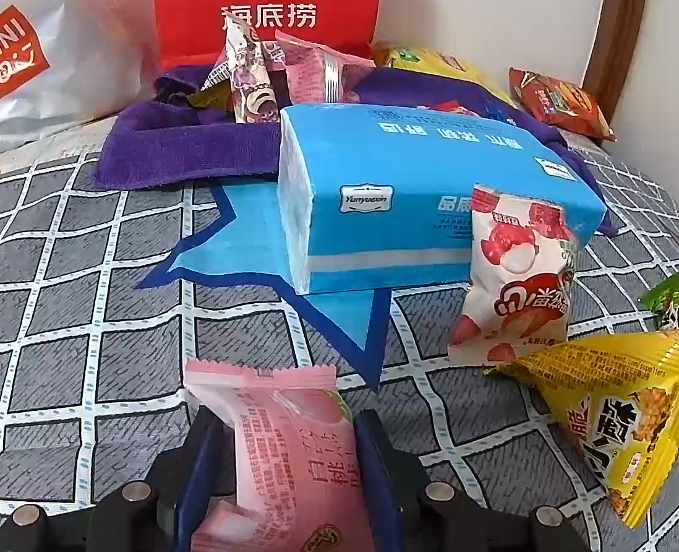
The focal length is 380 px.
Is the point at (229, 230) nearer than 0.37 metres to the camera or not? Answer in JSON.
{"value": true}

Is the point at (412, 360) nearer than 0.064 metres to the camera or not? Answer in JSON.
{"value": false}

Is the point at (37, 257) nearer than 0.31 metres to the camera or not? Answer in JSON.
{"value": true}

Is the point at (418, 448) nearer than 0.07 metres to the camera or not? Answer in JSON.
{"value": false}

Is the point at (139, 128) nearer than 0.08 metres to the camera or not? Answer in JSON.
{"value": false}

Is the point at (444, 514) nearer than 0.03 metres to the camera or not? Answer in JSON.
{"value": false}

